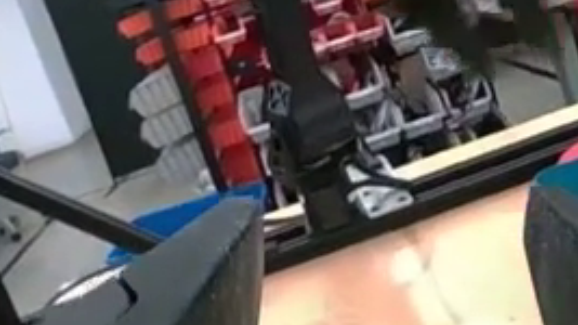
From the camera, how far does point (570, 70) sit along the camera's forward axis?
2696 millimetres

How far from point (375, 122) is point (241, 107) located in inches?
20.39

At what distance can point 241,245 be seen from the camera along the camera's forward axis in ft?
0.283

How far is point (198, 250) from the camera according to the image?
0.082 m

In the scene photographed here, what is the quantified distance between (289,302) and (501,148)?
31.7cm

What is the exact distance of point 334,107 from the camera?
707 millimetres

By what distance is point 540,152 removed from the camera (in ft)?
2.462

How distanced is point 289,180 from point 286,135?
5.5 cm

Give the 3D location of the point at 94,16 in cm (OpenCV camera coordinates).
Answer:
(-131.1, -99.5, 468.0)

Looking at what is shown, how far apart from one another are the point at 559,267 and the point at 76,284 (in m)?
0.856

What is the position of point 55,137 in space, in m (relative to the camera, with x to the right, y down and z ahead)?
(-1.675, -0.191, 5.081)

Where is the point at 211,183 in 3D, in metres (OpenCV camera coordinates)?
(-0.319, 0.078, 2.938)

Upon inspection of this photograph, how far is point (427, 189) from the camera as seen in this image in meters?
0.779

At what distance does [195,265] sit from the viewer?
7.7cm

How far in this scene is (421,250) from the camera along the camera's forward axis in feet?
2.231

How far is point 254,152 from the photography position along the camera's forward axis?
8.777 feet

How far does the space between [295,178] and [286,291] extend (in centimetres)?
11.5
